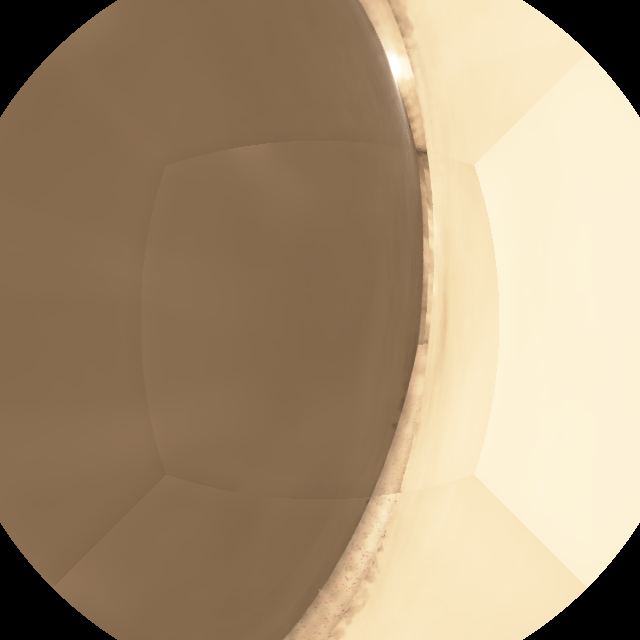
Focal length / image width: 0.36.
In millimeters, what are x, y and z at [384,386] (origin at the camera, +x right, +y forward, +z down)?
(206, 690, 213)

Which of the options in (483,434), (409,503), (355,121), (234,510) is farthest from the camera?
(409,503)

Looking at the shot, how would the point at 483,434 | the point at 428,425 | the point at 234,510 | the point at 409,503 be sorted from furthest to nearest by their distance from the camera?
the point at 428,425
the point at 409,503
the point at 234,510
the point at 483,434

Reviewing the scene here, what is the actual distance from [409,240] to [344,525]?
125.0cm

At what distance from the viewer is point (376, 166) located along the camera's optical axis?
0.41 m

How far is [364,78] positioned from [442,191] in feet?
1.49

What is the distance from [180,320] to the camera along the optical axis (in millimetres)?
102

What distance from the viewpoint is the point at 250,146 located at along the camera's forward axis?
0.12 meters

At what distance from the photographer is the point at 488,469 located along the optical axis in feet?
0.26

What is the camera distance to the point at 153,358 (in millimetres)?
88

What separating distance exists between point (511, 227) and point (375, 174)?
0.41 meters

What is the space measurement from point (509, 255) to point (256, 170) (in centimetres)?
17.3

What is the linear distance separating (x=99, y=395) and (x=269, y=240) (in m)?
0.14

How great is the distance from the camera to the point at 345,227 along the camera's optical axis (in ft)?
0.92

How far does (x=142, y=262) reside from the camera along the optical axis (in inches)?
3.10

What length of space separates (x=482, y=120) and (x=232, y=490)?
0.34m

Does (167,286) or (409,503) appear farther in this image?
(409,503)

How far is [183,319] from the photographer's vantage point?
10.3 cm

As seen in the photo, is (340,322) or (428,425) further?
(428,425)

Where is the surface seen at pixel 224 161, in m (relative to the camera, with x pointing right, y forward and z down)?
(-0.058, 0.107, -0.096)

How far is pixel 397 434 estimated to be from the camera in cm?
159.0

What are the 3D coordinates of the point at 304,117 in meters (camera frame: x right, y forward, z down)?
(-0.016, 0.167, -0.205)

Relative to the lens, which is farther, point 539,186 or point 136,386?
point 136,386
